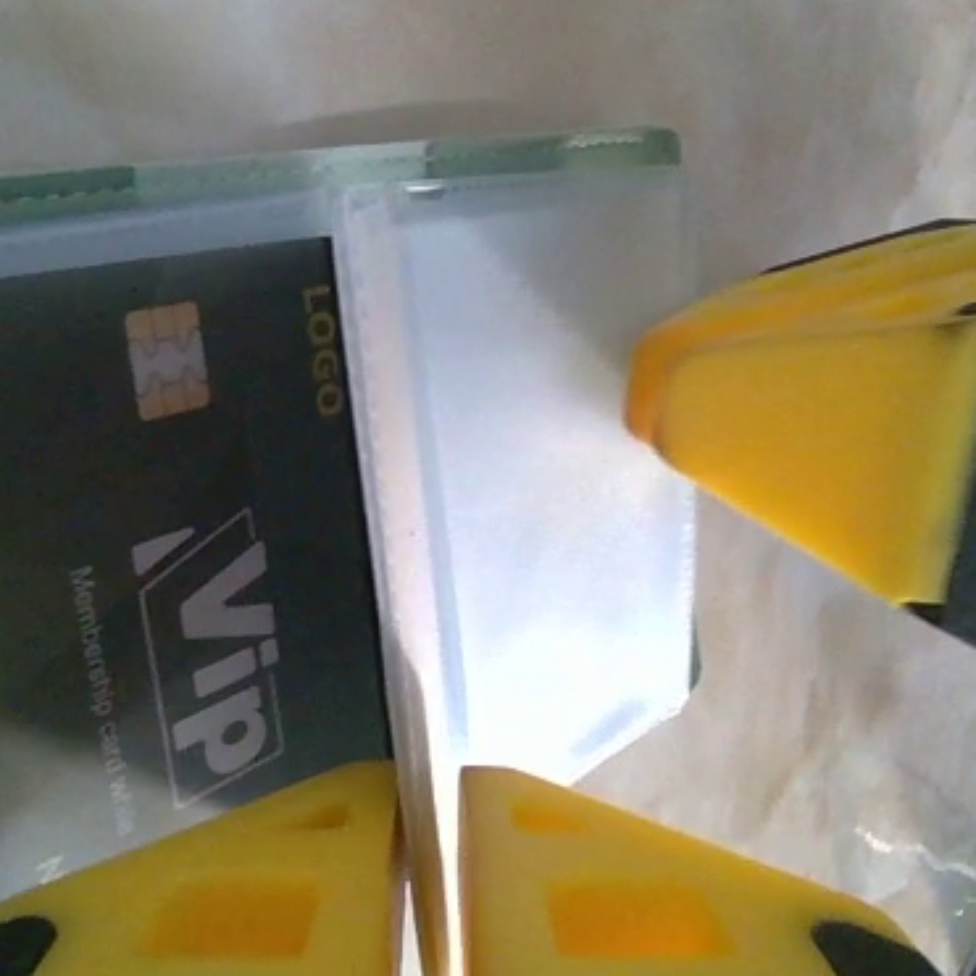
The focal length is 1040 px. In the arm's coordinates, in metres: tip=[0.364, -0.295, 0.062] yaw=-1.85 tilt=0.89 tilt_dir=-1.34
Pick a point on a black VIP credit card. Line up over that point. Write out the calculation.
Black VIP credit card: pixel (127, 509)
Where the gripper would land: (228, 733)
Offset right in the picture ≈ -0.011 m
Offset up in the picture ≈ 0.026 m
Picture right, in the arm's axes = (cos(yaw), sin(yaw)) = (cos(-1.85), sin(-1.85)) = (-0.276, -0.961)
Picture up, in the arm's axes = (-sin(yaw), cos(yaw)) = (0.961, -0.276)
Move = offset right × picture right + offset up × picture up = -0.011 × (-0.276, -0.961) + 0.026 × (0.961, -0.276) = (0.028, 0.003) m
New position = tip + move = (0.364, -0.295) + (0.028, 0.003) = (0.392, -0.292) m
Distance to move = √(0.028² + 0.003²) = 0.028 m
Lined up to begin with (within 0.02 m)? 0.028 ≥ 0.02, so no
